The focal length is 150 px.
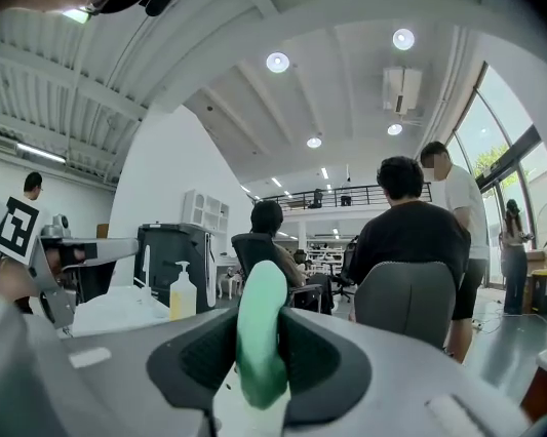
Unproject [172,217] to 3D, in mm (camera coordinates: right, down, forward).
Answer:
(-1597, -30, 2168)

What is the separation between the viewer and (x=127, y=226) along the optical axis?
1044 millimetres

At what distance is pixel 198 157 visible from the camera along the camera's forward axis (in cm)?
274.6

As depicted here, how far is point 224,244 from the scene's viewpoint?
3.07 m

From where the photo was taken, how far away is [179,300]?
44.8 centimetres

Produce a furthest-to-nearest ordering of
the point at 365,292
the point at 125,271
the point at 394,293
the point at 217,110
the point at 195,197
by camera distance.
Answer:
the point at 217,110 > the point at 195,197 > the point at 125,271 > the point at 365,292 > the point at 394,293

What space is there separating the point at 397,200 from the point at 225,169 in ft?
11.77

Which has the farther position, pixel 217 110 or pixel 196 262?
pixel 217 110

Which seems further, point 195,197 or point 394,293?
point 195,197

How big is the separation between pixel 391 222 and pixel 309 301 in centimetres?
81.4

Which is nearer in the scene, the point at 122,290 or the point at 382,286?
the point at 382,286

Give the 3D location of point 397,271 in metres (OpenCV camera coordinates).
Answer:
(0.431, 0.172, 0.439)

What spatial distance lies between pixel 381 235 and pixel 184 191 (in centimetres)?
273.8

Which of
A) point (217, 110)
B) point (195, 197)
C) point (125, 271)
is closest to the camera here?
point (125, 271)

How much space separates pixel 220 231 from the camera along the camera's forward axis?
116.20 inches

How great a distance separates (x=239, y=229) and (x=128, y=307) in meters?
3.27

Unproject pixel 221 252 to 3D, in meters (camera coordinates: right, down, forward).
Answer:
(-1.046, 0.685, 2.920)

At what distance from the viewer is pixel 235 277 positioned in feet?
9.04

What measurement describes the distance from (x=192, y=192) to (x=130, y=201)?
1.38m

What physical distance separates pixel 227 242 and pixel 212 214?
69.8 centimetres

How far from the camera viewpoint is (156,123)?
1.27 meters

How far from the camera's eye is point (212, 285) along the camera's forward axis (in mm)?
1404

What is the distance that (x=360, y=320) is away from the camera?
0.53 m
